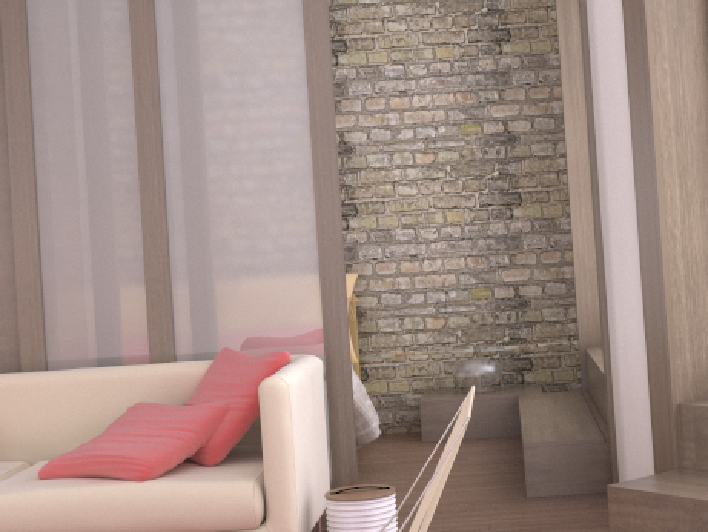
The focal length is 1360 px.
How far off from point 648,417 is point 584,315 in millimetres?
2527

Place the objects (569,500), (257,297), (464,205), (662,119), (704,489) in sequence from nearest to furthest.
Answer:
1. (704,489)
2. (662,119)
3. (257,297)
4. (569,500)
5. (464,205)

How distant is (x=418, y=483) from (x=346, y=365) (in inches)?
52.0

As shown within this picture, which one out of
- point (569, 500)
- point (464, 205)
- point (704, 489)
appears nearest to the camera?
point (704, 489)

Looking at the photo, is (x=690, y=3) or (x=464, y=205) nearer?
(x=690, y=3)

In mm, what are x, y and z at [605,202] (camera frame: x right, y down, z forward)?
(1029, -260, 5497)

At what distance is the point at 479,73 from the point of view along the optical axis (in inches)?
323

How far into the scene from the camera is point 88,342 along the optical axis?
222 inches

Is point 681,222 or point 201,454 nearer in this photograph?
point 201,454

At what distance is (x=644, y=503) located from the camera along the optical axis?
473 centimetres

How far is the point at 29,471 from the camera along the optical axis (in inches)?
198

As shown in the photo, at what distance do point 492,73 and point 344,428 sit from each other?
338 centimetres

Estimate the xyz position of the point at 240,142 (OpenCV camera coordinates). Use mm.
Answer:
(-452, -498, 5502)

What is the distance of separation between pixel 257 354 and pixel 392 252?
2867 millimetres

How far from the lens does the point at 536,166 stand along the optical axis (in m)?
8.18

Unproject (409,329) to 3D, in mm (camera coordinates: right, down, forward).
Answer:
(339, 384, 8289)

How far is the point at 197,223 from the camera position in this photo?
5528 mm

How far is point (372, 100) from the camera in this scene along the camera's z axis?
8274 millimetres

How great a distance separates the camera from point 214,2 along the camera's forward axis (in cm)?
550

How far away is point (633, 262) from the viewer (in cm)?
524

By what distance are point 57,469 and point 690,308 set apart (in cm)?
238

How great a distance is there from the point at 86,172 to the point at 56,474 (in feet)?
4.57

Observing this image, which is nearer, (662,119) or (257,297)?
(662,119)
